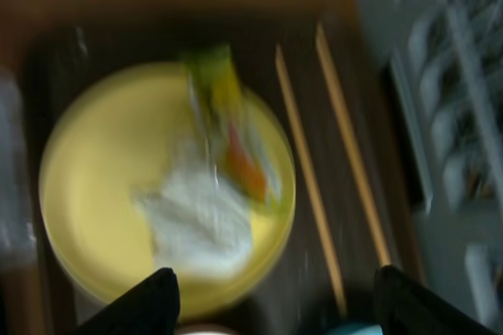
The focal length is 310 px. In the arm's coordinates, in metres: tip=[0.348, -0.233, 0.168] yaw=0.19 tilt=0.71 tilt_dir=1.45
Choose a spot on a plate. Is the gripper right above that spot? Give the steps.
Plate: at (123, 125)
Going straight down, the gripper lands at: (221, 256)
Offset right in the picture ≈ -0.082 m
Offset up in the picture ≈ 0.100 m
Picture right, in the arm's axes = (cos(yaw), sin(yaw)) = (cos(0.19), sin(0.19)) = (0.982, 0.189)
Picture up, in the arm's axes = (-sin(yaw), cos(yaw)) = (-0.189, 0.982)
Move = offset right × picture right + offset up × picture up = -0.082 × (0.982, 0.189) + 0.100 × (-0.189, 0.982) = (-0.099, 0.083) m
Target = tip + move = (0.348, -0.233) + (-0.099, 0.083) = (0.249, -0.150) m
Length of the move = √((-0.099)² + 0.083²) = 0.129 m
Lined up (within 0.02 m)? 0.129 ≥ 0.02, so no
